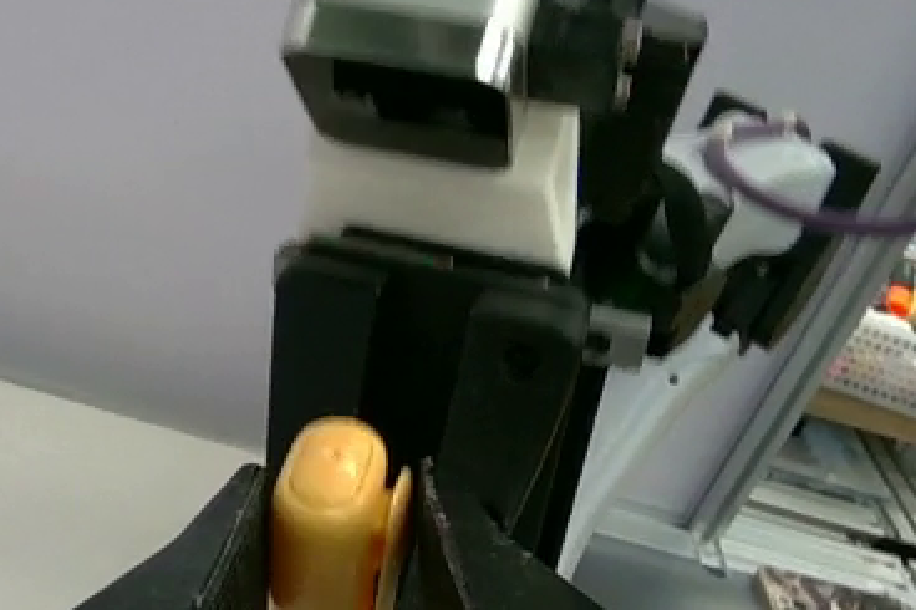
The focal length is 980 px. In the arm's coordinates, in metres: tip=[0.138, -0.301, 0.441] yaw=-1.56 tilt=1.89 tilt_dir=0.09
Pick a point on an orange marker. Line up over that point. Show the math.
Orange marker: pixel (337, 506)
Where the gripper would land: (336, 482)
Offset right in the image ≈ -0.002 m
Offset up in the image ≈ -0.016 m
Image right, in the arm's axes = (cos(yaw), sin(yaw)) = (cos(-1.56), sin(-1.56)) = (0.011, -1.000)
Image up, in the arm's axes = (-sin(yaw), cos(yaw)) = (1.000, 0.011)
Move = offset right × image right + offset up × image up = -0.002 × (0.011, -1.000) + (-0.016) × (1.000, 0.011) = (-0.016, 0.002) m
Goal = tip + move = (0.138, -0.301) + (-0.016, 0.002) = (0.122, -0.299) m
Length of the move = √((-0.016)² + 0.002²) = 0.016 m
Lined up before moving (within 0.02 m)? 0.016 < 0.02, so yes
